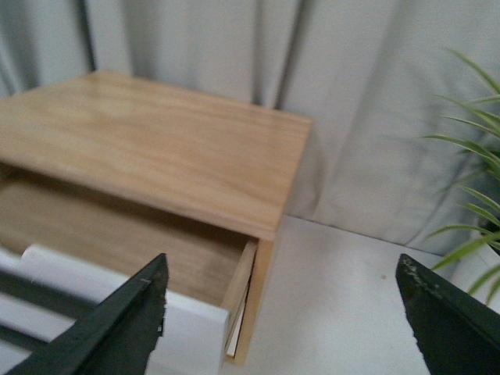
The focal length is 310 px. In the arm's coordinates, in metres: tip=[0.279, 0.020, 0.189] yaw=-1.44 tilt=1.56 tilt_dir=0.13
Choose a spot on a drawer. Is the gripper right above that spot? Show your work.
Drawer: at (115, 233)
Going straight down, the gripper lands: below the picture
Gap right in the picture: about -0.130 m
Gap up in the picture: about 0.183 m
Picture right, in the arm's axes = (cos(yaw), sin(yaw)) = (cos(-1.44), sin(-1.44)) = (0.130, -0.991)
Picture up, in the arm's axes = (-sin(yaw), cos(yaw)) = (0.991, 0.130)
Move = gap right * picture right + gap up * picture up = -0.130 * (0.130, -0.991) + 0.183 * (0.991, 0.130) = (0.164, 0.153) m
Target = tip + move = (0.279, 0.020) + (0.164, 0.153) = (0.443, 0.173) m
Length of the move = sqrt(0.164^2 + 0.153^2) = 0.224 m
Lined up (within 0.02 m)? 0.224 >= 0.02, so no
